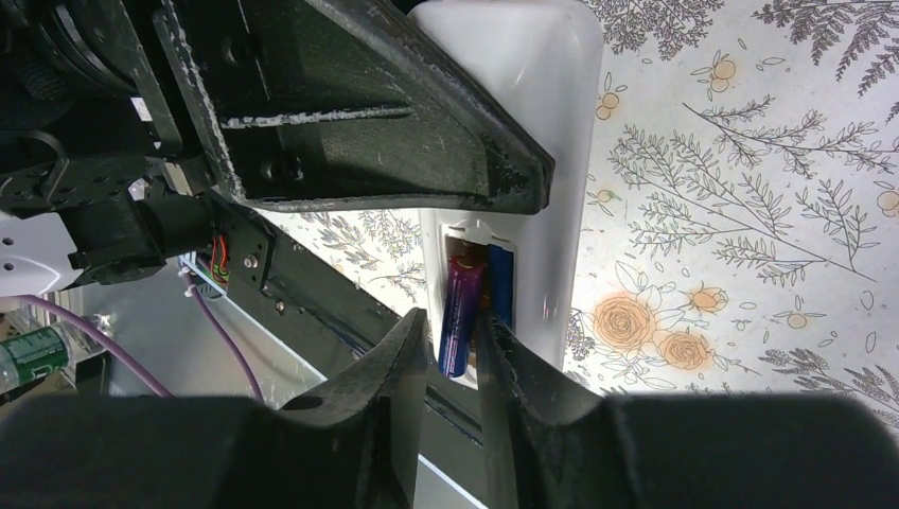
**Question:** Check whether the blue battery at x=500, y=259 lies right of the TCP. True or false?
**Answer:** True.

